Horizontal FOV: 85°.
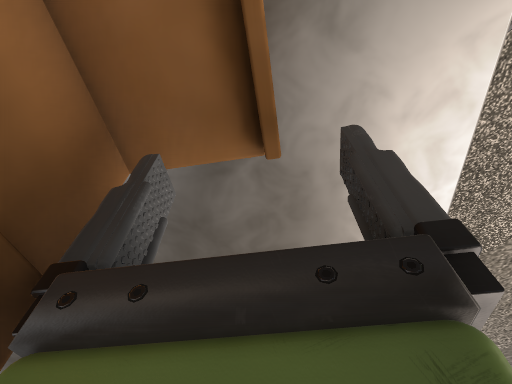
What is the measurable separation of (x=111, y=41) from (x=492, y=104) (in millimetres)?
1410

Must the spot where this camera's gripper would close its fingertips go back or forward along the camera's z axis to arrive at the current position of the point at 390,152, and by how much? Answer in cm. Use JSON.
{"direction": "back", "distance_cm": 4.0}

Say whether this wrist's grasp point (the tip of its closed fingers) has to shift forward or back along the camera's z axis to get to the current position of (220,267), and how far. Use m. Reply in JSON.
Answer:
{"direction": "back", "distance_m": 0.086}

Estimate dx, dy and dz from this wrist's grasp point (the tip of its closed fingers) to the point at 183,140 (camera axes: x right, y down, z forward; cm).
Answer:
(-4.4, -1.7, 2.5)

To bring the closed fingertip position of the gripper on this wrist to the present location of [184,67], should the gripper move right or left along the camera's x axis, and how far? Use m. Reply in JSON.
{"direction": "left", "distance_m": 0.037}

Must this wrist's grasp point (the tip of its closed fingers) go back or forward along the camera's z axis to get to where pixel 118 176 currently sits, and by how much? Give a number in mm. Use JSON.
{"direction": "forward", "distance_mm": 22}

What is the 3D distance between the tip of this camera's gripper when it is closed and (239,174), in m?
0.159

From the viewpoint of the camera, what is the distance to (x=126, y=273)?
70mm

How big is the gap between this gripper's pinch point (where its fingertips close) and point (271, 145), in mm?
22

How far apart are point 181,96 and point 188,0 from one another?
1.85 inches

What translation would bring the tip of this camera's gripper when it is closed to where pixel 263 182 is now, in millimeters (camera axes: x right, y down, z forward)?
(11, 5, 165)

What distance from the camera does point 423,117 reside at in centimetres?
27.3

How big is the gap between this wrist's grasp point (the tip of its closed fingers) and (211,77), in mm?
53

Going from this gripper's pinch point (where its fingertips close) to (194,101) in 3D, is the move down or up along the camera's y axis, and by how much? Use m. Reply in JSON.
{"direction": "up", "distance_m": 0.037}

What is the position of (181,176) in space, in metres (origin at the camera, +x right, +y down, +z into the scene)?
(-0.084, -0.017, 0.312)

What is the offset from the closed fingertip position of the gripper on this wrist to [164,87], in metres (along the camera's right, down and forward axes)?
(-0.050, -0.043, 0.005)

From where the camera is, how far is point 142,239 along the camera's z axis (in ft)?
0.394

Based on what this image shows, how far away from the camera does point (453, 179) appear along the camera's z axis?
1.038ft

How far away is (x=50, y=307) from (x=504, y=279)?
7.863 ft

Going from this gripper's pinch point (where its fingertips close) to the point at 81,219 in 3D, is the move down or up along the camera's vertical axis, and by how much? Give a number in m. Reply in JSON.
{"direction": "down", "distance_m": 0.030}
